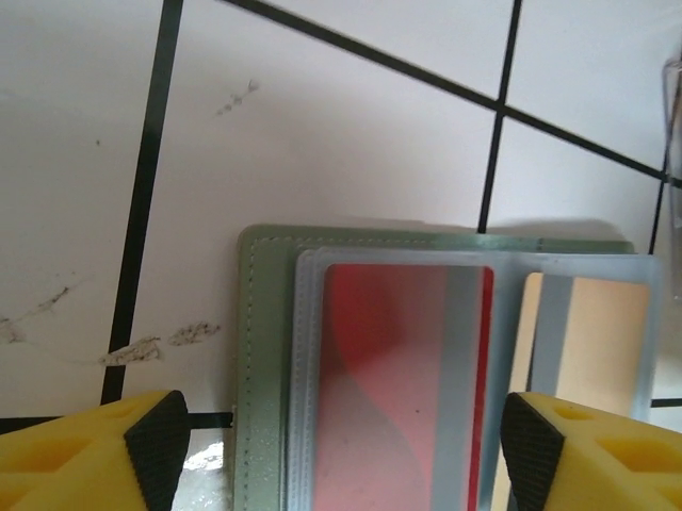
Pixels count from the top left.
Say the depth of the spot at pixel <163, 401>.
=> 85 millimetres
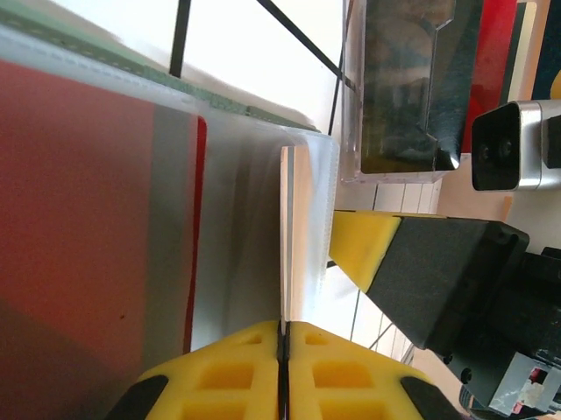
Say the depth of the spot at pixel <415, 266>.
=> 144 millimetres
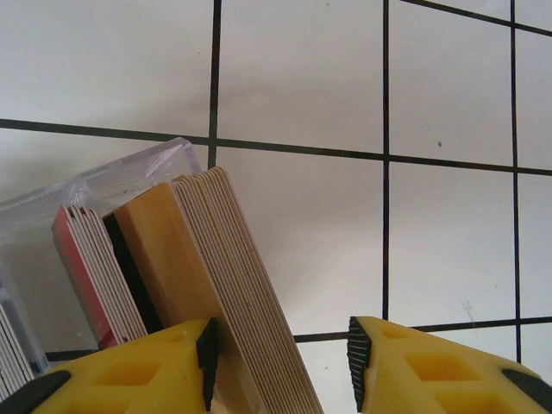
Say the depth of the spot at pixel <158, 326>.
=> 108 millimetres
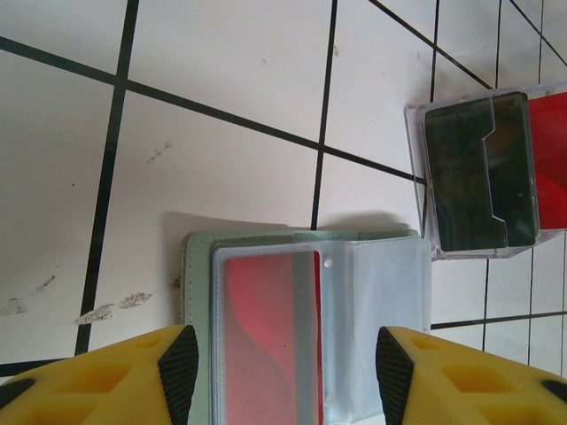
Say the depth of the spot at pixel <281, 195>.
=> 170 millimetres
